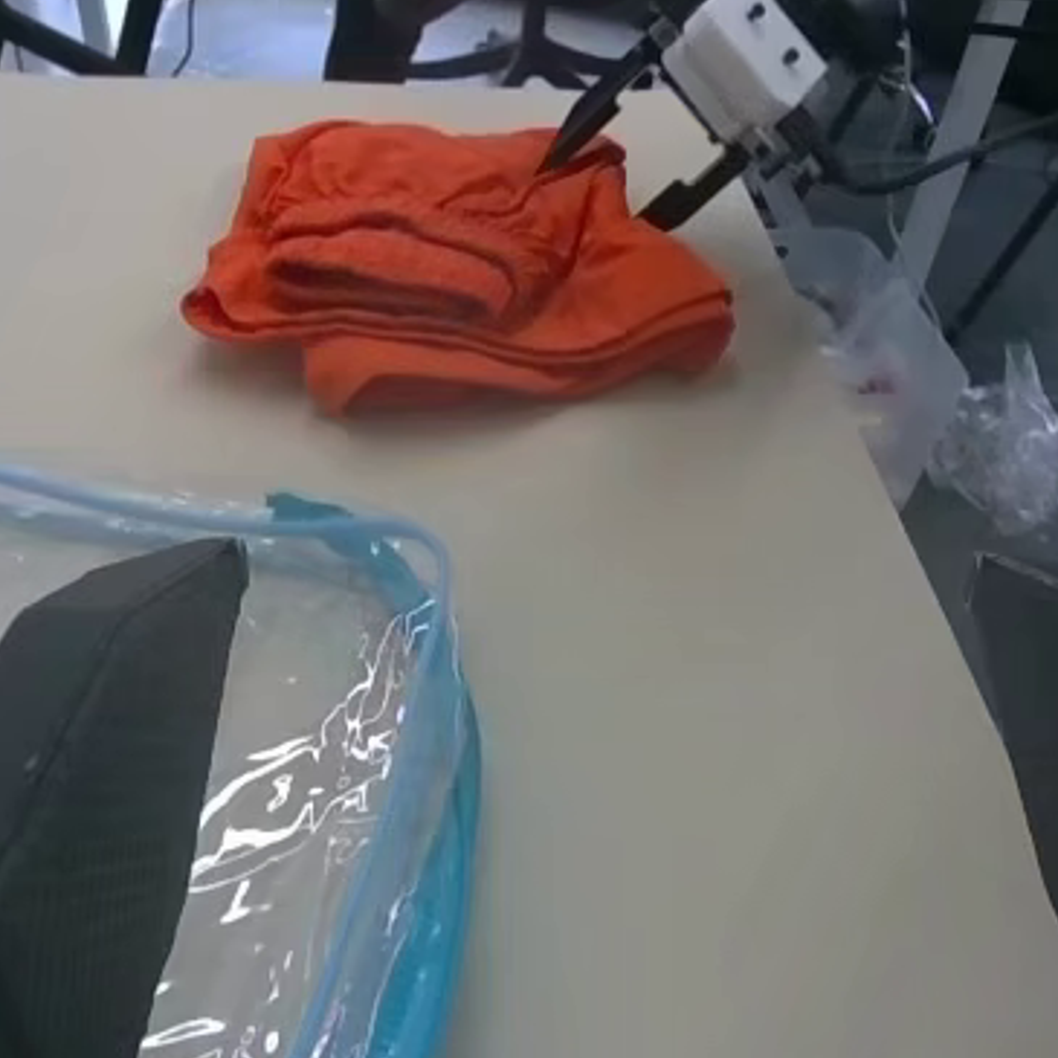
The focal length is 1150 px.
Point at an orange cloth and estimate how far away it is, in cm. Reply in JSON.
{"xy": [433, 271], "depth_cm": 42.0}
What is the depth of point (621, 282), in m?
0.445
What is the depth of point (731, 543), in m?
0.359
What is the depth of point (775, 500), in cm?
37.8
